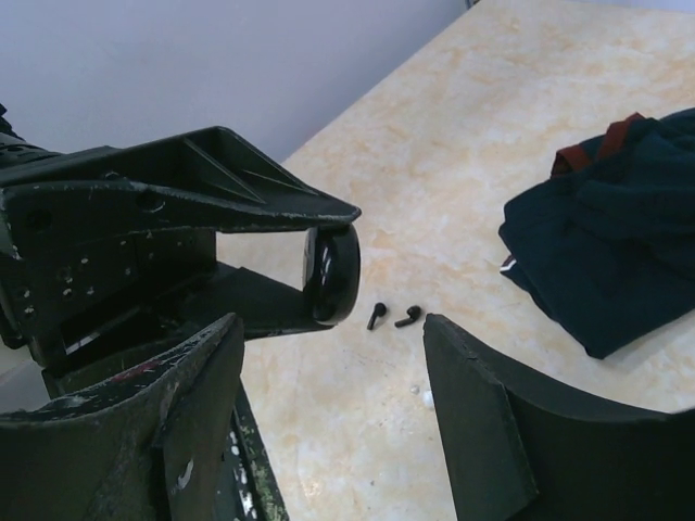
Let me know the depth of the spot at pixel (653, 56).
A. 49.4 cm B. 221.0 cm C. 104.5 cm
A
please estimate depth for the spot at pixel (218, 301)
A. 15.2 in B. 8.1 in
B
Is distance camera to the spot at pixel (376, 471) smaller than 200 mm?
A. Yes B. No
B
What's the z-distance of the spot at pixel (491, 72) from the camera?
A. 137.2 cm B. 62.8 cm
B
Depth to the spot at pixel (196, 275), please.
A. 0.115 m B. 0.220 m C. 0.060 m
B
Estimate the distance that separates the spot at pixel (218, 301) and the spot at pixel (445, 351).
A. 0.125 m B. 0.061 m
A
